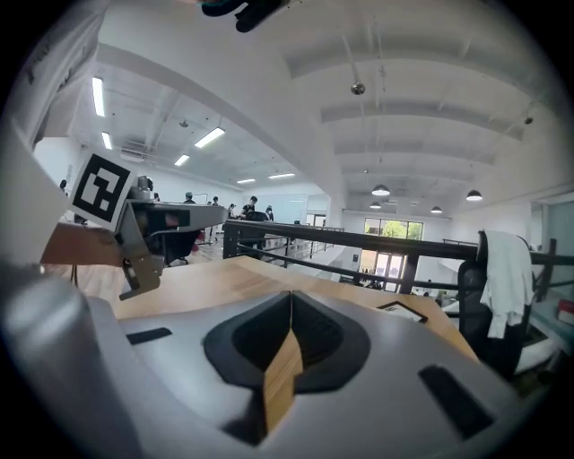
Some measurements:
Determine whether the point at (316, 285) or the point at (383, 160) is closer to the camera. The point at (316, 285).
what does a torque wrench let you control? how tightly a bolt is turned
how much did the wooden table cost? can't tell from the photo
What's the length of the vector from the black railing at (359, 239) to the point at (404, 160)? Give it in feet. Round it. 15 ft.
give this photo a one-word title workspace
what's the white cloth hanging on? it's draped over the back of a black chair by the railing.
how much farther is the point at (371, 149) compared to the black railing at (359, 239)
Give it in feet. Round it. 9 ft.
